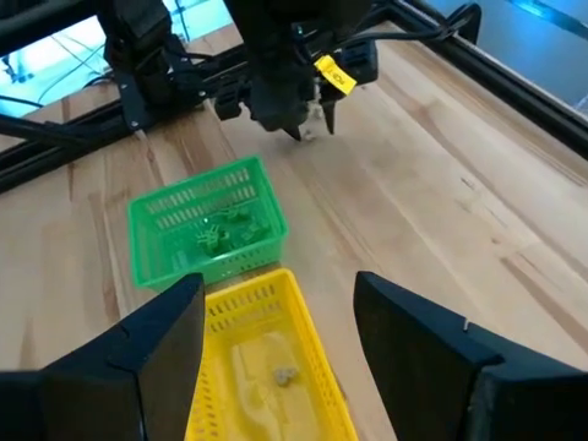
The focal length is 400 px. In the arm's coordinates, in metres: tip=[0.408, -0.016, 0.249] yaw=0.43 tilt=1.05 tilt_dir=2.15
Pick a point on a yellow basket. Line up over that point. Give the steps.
Yellow basket: pixel (265, 355)
Going straight down, the gripper lands at: (343, 429)
Error right in the image ≈ -0.062 m
Error up in the image ≈ 0.073 m
Image right, in the arm's axes = (cos(yaw), sin(yaw)) = (cos(0.43), sin(0.43)) = (0.909, 0.417)
Image up, in the arm's axes = (-sin(yaw), cos(yaw)) = (-0.417, 0.909)
Move = error right * image right + error up * image up = -0.062 * (0.909, 0.417) + 0.073 * (-0.417, 0.909) = (-0.087, 0.041) m
Goal = tip + move = (0.408, -0.016) + (-0.087, 0.041) = (0.321, 0.025) m
Length of the move = sqrt((-0.087)^2 + 0.041^2) = 0.096 m
Lined up already (within 0.02 m)? 0.096 >= 0.02, so no
